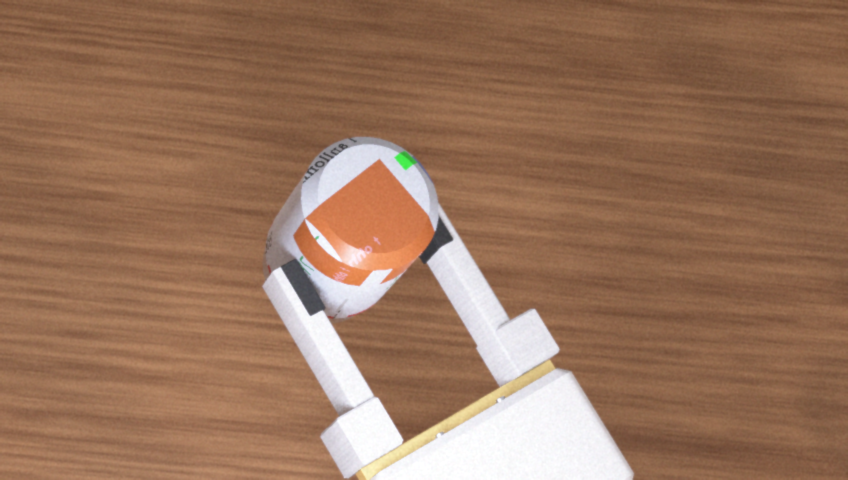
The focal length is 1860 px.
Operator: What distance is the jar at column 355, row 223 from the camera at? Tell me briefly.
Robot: I'd estimate 32 inches.
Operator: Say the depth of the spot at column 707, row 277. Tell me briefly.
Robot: I'd say 44 inches.
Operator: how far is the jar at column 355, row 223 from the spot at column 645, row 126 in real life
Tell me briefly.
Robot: My estimate is 15 inches.
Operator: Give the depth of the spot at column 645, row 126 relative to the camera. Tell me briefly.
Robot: Its depth is about 45 inches.
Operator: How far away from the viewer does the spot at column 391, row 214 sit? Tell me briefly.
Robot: Around 32 inches.
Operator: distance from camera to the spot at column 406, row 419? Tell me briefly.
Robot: The depth is 41 inches.
